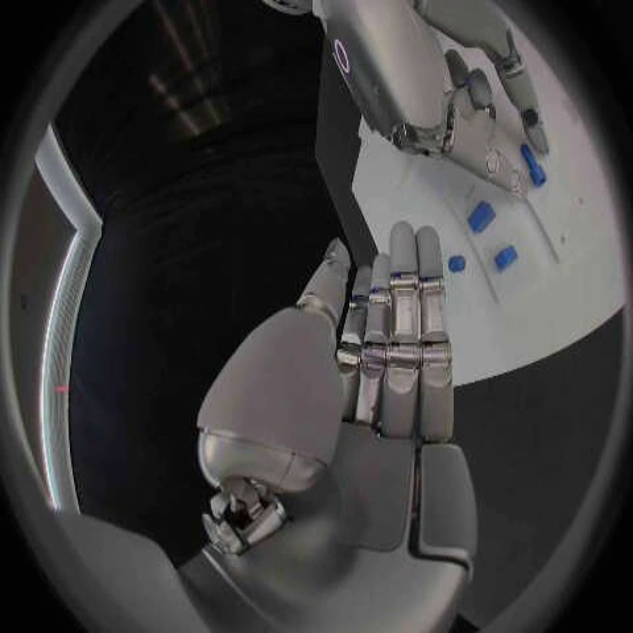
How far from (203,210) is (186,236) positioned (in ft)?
0.505

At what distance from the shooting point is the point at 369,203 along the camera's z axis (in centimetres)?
28.9

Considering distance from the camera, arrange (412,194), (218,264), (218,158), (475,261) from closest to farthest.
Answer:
(475,261) < (412,194) < (218,264) < (218,158)

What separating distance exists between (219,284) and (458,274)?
28.97 inches

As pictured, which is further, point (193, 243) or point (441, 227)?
point (193, 243)

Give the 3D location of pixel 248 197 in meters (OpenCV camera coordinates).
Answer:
(-0.357, -0.499, 0.795)

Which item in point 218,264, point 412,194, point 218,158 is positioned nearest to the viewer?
point 412,194

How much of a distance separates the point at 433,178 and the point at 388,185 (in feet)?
0.286

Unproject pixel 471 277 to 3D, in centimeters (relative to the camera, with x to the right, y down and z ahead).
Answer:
(15.2, -3.3, 13.7)

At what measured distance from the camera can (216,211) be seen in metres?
0.774

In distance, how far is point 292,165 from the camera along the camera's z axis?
866 millimetres

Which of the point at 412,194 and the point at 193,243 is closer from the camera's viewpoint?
the point at 412,194

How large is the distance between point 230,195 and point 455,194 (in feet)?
3.302

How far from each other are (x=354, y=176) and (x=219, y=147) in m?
1.183

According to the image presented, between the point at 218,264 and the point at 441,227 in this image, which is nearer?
the point at 441,227

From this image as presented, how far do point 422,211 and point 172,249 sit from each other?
1039mm

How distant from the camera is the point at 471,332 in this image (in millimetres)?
146

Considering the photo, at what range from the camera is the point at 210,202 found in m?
0.799

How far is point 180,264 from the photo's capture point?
67.8cm

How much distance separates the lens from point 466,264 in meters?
0.141

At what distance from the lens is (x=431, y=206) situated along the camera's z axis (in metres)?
0.166

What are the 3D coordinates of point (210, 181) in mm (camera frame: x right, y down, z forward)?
(-666, -679, 859)

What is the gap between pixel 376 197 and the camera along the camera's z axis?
0.872 feet
